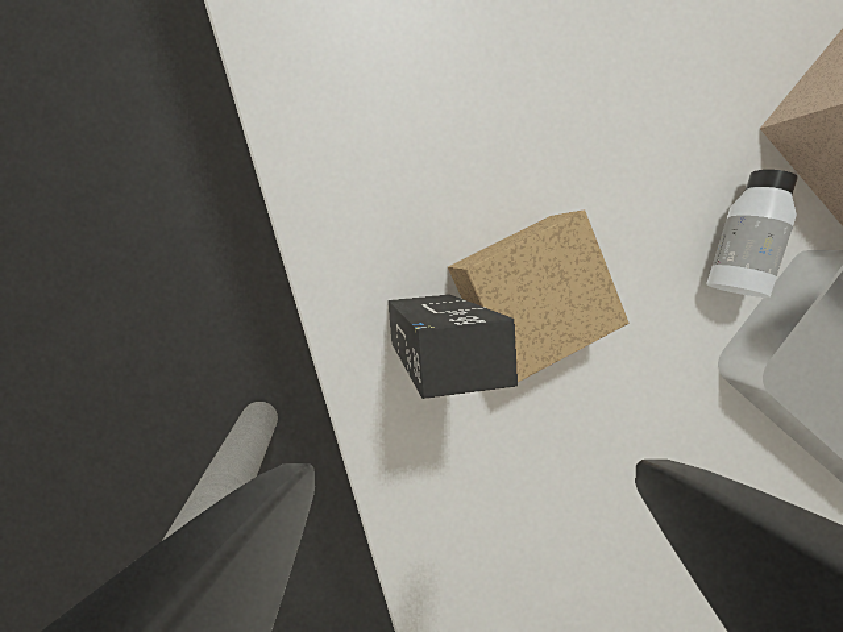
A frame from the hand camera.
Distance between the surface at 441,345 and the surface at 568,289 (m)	0.13
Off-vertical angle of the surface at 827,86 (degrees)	0
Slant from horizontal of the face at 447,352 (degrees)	0
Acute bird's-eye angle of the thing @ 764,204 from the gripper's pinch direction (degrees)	75
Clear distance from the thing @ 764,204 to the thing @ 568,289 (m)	0.09
